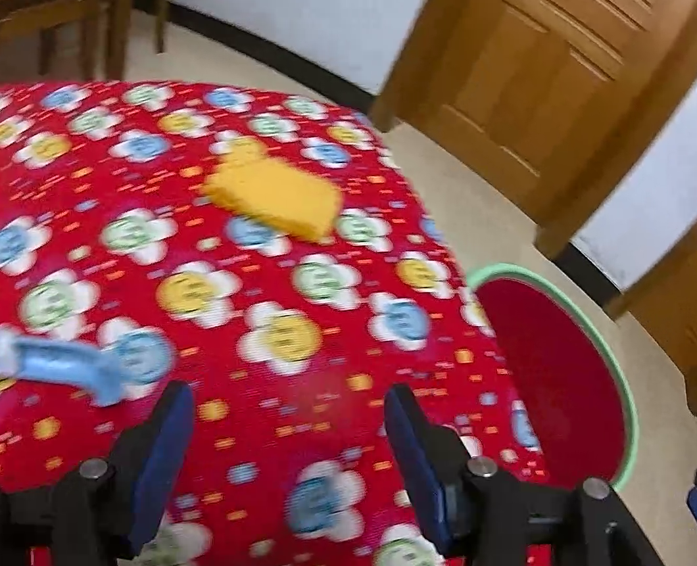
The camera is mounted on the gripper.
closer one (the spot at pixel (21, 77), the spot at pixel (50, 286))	The spot at pixel (50, 286)
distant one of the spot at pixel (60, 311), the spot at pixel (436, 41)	The spot at pixel (436, 41)
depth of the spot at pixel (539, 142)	1526 mm
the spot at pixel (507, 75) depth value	1436 mm
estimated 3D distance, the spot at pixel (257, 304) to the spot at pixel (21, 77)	1662 mm
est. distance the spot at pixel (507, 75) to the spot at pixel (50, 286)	1745 mm
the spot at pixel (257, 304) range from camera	200 mm
